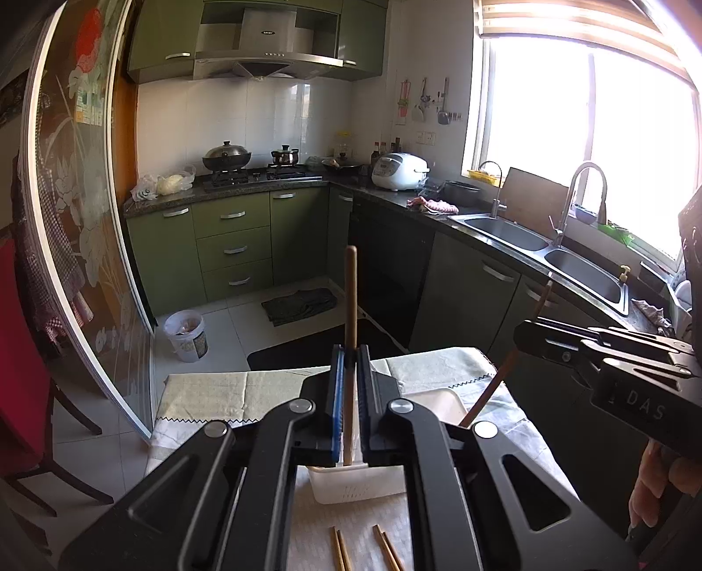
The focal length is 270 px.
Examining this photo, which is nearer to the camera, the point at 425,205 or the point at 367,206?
the point at 425,205

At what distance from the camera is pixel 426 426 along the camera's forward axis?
2.65 inches

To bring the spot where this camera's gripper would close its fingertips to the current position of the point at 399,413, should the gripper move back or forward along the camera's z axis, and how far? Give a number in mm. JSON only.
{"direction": "back", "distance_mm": 57}

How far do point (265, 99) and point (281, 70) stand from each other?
0.313 m

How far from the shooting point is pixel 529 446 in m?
0.298

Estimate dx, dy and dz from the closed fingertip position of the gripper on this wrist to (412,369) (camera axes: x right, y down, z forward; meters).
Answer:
(0.110, 0.107, 0.319)

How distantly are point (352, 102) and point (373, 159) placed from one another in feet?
2.301

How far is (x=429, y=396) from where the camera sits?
0.739 ft

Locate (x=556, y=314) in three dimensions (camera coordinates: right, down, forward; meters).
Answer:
(0.630, 0.081, 0.641)

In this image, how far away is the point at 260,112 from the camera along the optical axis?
1.602 meters

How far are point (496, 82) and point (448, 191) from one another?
2.667 ft

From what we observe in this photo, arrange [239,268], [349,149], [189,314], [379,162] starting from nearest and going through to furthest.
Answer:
1. [189,314]
2. [379,162]
3. [239,268]
4. [349,149]

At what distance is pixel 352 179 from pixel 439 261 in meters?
0.889

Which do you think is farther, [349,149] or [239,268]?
[349,149]

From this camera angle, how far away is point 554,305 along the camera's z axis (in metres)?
0.641

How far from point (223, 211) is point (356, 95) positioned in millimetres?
1483

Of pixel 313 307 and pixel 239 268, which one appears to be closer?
pixel 239 268

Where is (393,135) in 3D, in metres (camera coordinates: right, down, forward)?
(0.321, -1.106, 1.725)

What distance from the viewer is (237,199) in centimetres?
137.2

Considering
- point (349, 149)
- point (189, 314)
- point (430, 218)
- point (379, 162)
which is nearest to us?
point (430, 218)

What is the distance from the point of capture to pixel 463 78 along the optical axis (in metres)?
1.141

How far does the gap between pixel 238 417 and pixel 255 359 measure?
1078mm

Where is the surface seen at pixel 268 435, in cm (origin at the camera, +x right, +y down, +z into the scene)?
(-2.2, 4.1, 6.5)

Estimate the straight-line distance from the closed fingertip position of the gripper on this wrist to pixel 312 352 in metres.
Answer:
1.347

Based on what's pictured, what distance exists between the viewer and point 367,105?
1789 mm

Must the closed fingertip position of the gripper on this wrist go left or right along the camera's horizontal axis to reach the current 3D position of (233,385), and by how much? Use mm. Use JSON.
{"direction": "left", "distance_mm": 187}

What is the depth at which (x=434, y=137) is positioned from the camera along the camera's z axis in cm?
147.2
